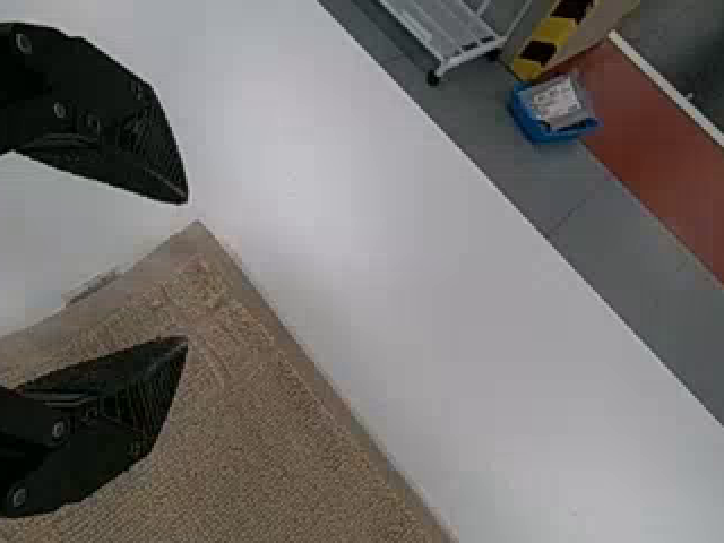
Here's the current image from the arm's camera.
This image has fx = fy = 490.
How much distance lies between the point at <100, 288> and the point at <419, 84>, point to point (cm)? Number only. Answer: 163.6
How much distance lies between the point at <444, 440> and the point at <80, 444>, point to point (cm)? Number only. Answer: 17.1
How much distance lies between the point at <713, 329> and the point at <12, 222>, point to point (cm)? Number only. Answer: 196.4
Is the point at <713, 329> more remote from the camera than the point at <444, 440>? Answer yes or no. Answer: yes
